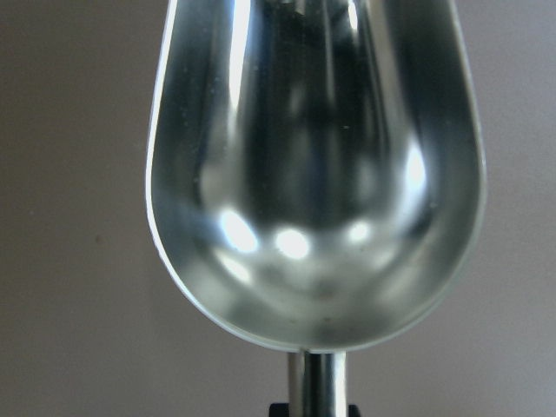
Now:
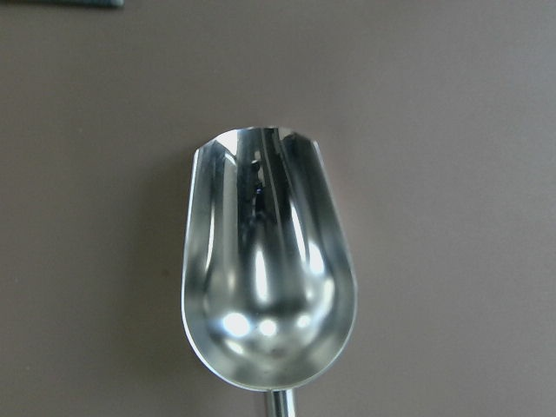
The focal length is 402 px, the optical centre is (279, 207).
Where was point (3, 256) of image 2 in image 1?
out of view
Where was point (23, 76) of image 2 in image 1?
out of view
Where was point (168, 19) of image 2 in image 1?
out of view
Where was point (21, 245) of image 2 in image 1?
out of view
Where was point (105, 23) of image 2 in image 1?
out of view
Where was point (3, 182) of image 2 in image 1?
out of view
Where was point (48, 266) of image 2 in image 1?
out of view
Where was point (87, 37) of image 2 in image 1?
out of view
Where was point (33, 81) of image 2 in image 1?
out of view
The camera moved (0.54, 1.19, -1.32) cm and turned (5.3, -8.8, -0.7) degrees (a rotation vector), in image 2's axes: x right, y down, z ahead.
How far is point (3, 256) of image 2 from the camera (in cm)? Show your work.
Same point in image 1: out of view, so can't triangulate
Depth by eye ≈ 23.3 cm
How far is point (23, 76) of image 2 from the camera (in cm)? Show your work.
Same point in image 1: out of view, so can't triangulate
Depth by eye ≈ 21.7 cm
